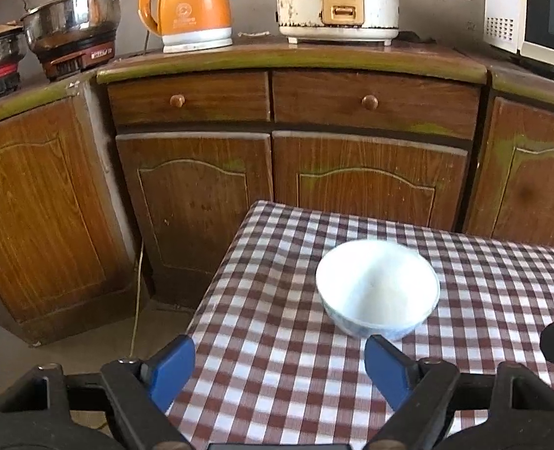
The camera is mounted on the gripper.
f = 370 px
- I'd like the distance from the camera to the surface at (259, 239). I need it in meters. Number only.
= 0.517
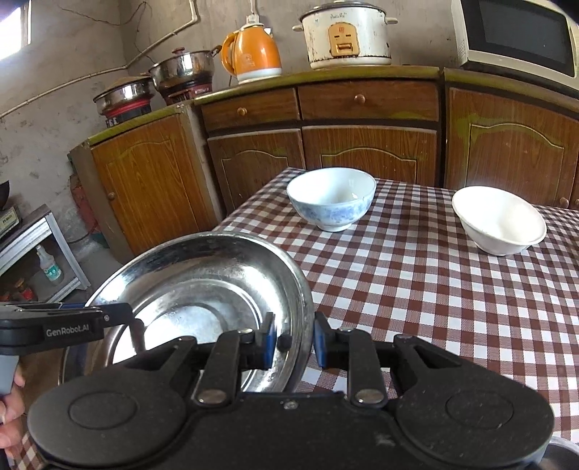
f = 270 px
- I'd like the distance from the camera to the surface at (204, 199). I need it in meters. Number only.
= 0.976
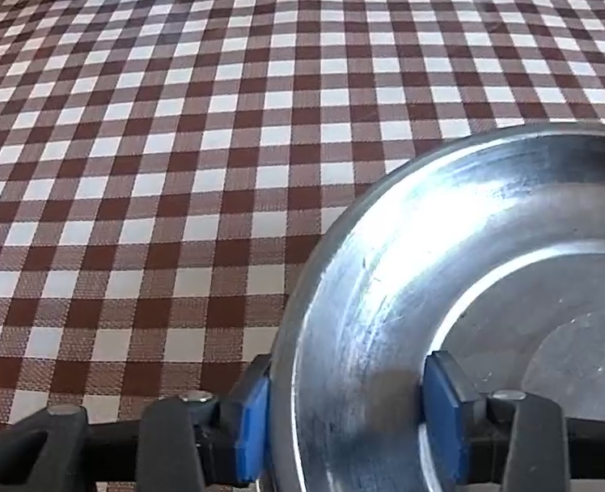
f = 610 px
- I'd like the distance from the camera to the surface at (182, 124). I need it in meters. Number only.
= 0.314
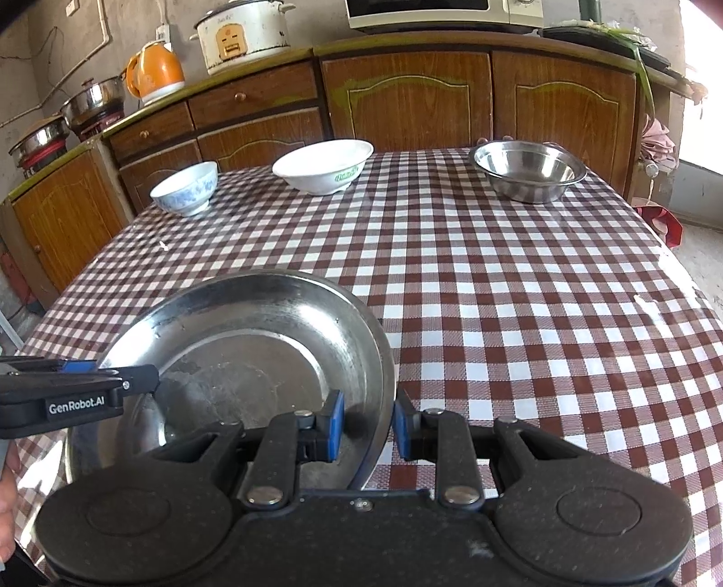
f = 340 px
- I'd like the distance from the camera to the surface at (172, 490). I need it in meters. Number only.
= 0.051
